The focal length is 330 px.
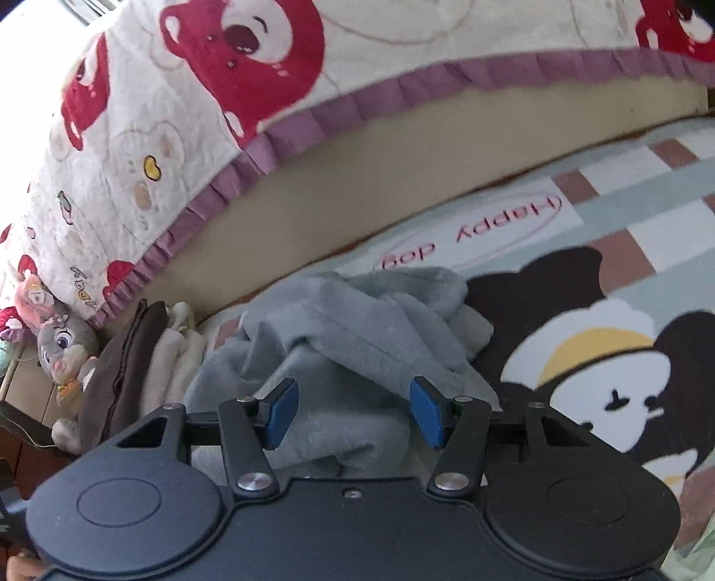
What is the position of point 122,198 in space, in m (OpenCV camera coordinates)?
(-0.396, -0.189, 0.458)

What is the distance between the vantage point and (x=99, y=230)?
0.506 metres

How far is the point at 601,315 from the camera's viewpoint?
23.0 centimetres

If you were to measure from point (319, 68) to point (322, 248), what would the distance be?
11.05 inches

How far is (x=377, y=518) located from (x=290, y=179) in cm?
44.4

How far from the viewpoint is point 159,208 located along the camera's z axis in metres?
0.472

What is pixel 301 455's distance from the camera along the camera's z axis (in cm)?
20.8

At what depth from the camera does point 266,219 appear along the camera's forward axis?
0.483 metres

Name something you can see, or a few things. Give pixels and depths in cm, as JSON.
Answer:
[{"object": "bear-print cover", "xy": [201, 103], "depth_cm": 33.7}]

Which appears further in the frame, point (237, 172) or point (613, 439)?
point (237, 172)

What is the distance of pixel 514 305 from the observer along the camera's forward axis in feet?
0.955

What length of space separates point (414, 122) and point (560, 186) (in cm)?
19.7

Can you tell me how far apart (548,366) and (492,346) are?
57mm

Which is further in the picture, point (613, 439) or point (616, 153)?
point (616, 153)

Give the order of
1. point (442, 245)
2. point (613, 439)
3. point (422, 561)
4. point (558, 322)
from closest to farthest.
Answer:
point (422, 561)
point (613, 439)
point (558, 322)
point (442, 245)

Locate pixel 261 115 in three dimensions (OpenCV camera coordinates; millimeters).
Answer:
(-105, -228, 340)

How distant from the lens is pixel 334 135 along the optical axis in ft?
1.209

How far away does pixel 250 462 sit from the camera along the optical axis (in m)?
0.062
